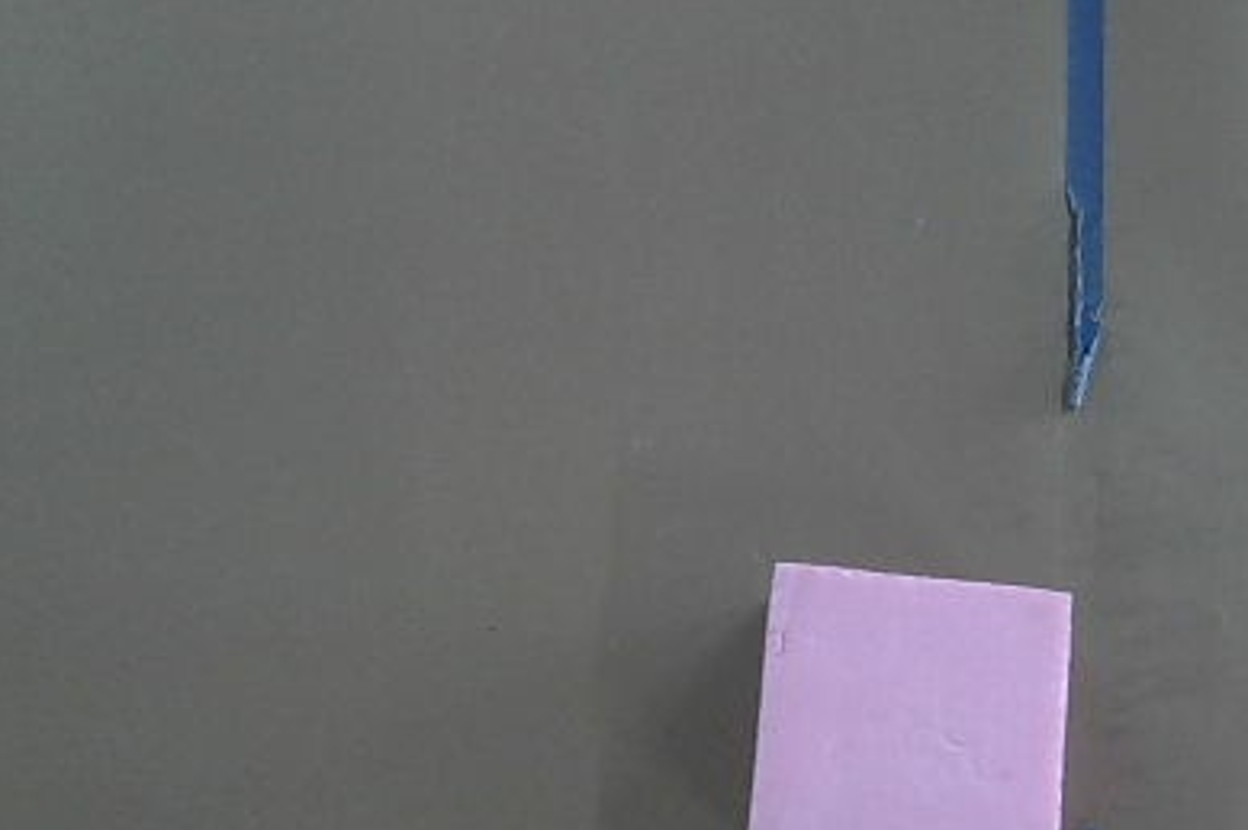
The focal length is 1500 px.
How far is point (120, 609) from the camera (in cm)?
36.0
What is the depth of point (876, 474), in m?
0.37
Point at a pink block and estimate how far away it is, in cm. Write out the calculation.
Position in the image: (911, 702)
Edges: (763, 710), (1064, 738)
Size in the image = √((1064 − 763)² + (738 − 710)²) = 302 px
Real size ≈ 6.1 cm
Distance = focal length × real size / size in the image = 1500 × 6.1 / 302 = 30.3 cm
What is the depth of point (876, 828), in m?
0.30
